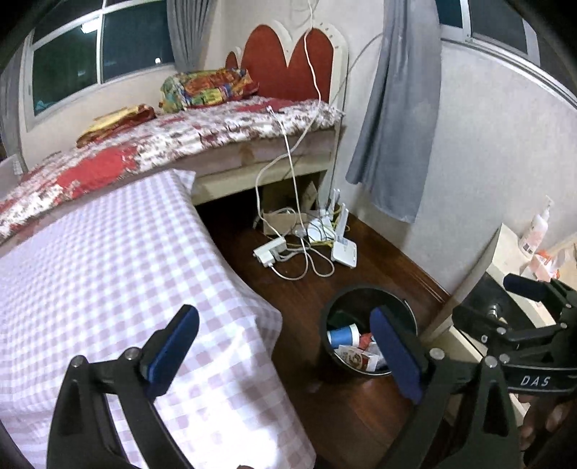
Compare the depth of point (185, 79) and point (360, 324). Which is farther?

Point (185, 79).

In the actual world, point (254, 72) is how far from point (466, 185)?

~138.8 centimeters.

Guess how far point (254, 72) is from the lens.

~112.8 centimeters.

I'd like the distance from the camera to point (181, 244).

~31.6 centimeters.

